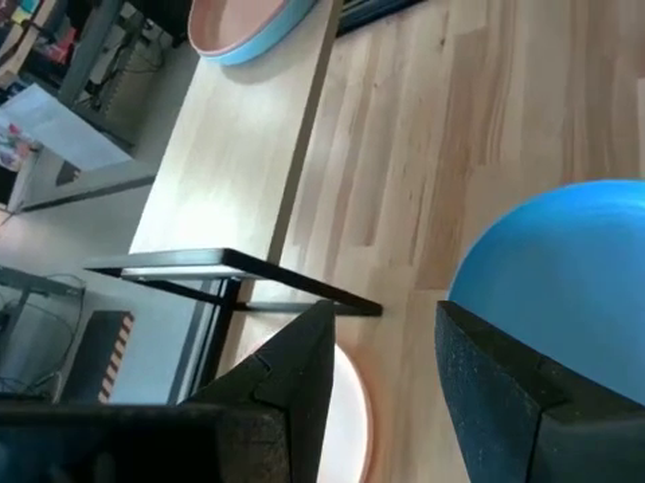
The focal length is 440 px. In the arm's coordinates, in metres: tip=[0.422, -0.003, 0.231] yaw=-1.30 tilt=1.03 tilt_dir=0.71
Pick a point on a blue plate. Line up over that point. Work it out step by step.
Blue plate: pixel (621, 274)
Where the gripper would land: (581, 429)
Error right in the image ≈ 0.050 m
Error up in the image ≈ 0.093 m
Image right, in the arm's axes = (cos(yaw), sin(yaw)) = (cos(-1.30), sin(-1.30)) = (0.267, -0.964)
Image up, in the arm's axes = (-sin(yaw), cos(yaw)) = (0.964, 0.267)
Move = error right · image right + error up · image up = 0.050 · (0.267, -0.964) + 0.093 · (0.964, 0.267) = (0.103, -0.023) m
New position = tip + move = (0.422, -0.003) + (0.103, -0.023) = (0.525, -0.026) m
Distance to move = √(0.103² + (-0.023)²) = 0.106 m
Already lined up (within 0.02 m)? 0.106 ≥ 0.02, so no
